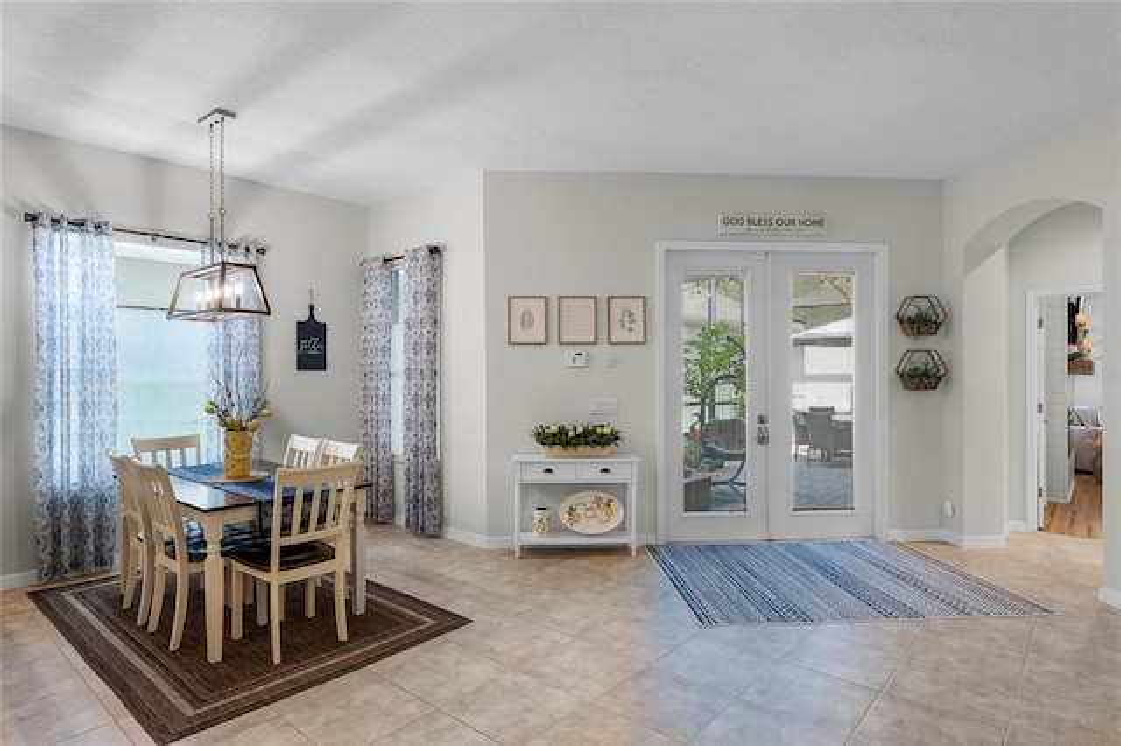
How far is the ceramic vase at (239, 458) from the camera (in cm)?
356.1
